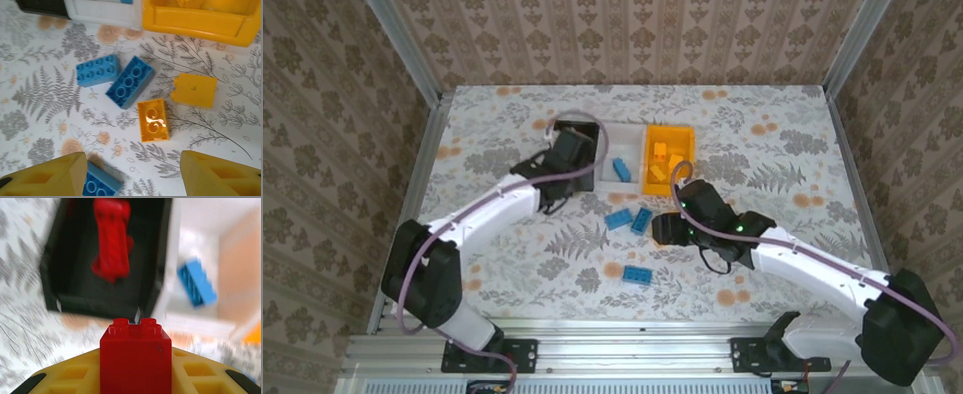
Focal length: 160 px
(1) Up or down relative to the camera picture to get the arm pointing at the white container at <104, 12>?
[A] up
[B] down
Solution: [A]
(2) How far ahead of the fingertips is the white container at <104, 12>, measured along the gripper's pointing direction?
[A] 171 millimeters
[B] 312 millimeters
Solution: [A]
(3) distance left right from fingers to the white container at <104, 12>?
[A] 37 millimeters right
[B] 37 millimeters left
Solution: [B]
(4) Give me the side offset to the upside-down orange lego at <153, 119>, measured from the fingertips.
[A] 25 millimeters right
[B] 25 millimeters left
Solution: [A]
